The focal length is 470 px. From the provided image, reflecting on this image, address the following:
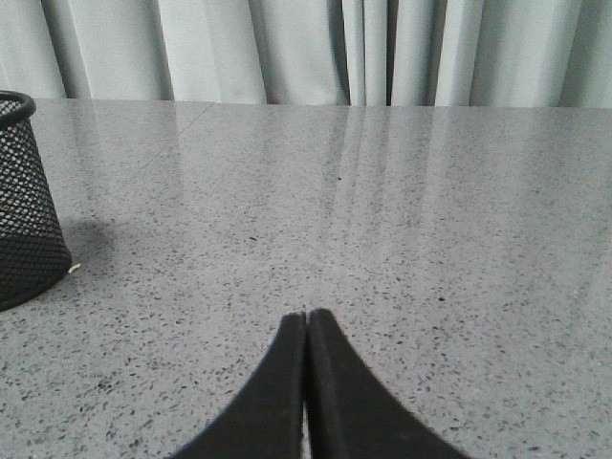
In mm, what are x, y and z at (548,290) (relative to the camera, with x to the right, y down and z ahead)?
(130, 39, 258)

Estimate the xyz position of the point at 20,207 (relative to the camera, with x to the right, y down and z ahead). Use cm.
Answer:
(-14.5, -0.6, 23.8)

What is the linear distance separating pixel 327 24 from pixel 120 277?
1.575 ft

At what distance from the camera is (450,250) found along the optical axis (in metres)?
0.295

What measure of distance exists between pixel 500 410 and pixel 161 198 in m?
0.277

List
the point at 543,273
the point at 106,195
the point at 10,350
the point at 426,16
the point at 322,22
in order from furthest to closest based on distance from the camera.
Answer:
the point at 322,22 > the point at 426,16 > the point at 106,195 > the point at 543,273 > the point at 10,350

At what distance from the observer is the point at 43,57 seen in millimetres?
646

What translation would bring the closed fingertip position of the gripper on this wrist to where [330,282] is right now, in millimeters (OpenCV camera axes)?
(11, 4, 147)

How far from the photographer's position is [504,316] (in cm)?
23.7

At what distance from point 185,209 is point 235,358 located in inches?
6.36

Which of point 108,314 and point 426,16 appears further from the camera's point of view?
point 426,16

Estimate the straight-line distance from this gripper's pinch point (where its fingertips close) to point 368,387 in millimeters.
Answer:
40

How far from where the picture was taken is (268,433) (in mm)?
66

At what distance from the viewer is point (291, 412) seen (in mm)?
72

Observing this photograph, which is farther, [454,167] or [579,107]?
[579,107]

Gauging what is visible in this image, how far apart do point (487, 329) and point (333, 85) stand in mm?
503

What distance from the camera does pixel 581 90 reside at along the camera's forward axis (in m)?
0.625

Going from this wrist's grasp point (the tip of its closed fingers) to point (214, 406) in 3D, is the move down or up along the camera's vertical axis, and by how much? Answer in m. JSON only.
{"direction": "down", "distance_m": 0.044}

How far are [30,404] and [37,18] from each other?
23.86 inches

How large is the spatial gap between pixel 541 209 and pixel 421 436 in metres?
0.320

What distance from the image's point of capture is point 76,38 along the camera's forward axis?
0.643 m

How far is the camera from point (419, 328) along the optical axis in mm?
230

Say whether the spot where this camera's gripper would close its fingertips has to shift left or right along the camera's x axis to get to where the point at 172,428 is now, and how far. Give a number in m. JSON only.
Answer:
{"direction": "left", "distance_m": 0.053}

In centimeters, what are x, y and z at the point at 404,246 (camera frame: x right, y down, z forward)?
(6.0, 1.7, 29.9)

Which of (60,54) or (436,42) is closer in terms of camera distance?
(436,42)

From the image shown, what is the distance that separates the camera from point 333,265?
28.0 cm

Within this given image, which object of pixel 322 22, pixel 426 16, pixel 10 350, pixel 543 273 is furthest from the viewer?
pixel 322 22
